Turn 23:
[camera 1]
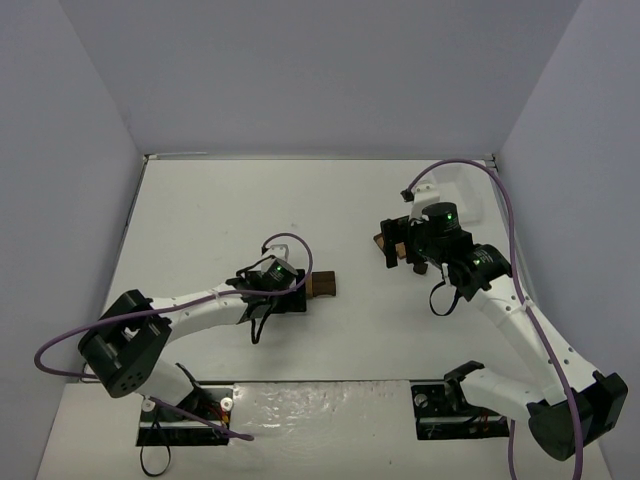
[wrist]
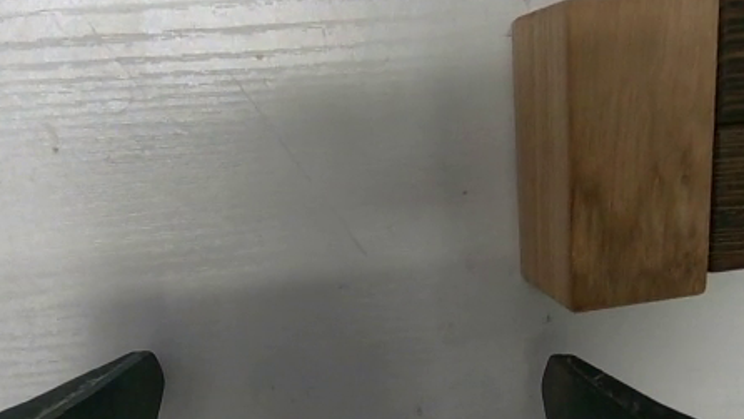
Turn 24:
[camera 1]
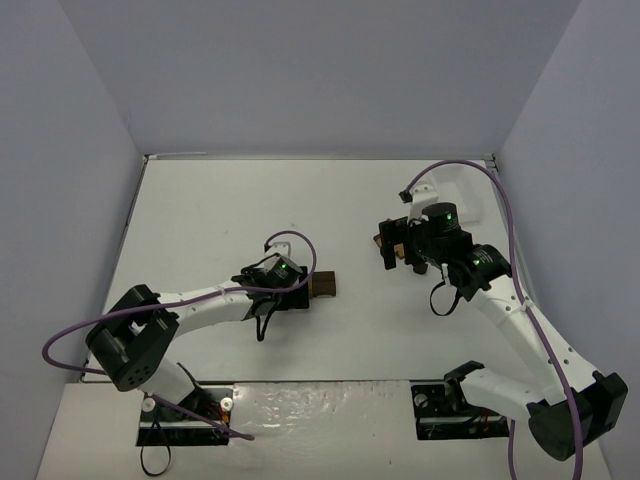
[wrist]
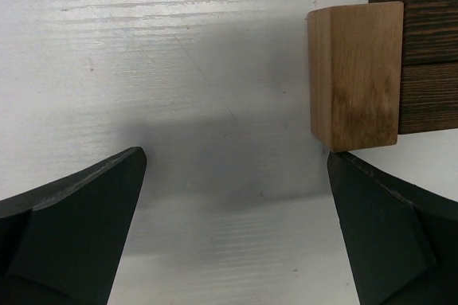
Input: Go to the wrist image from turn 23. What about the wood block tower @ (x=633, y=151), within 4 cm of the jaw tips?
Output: Nope
